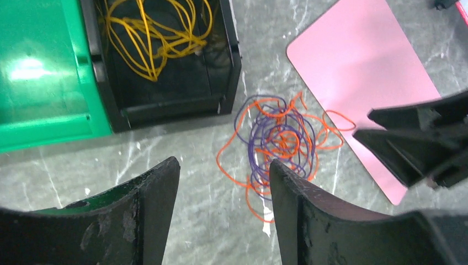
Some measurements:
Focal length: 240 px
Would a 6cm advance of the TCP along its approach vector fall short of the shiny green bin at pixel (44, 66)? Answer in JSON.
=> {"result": true}
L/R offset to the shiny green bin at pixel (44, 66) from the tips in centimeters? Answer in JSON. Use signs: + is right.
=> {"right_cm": -17.9}
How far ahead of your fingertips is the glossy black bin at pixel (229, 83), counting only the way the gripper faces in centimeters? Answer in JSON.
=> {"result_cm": 10.1}
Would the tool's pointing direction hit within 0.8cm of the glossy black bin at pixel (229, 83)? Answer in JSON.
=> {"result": false}
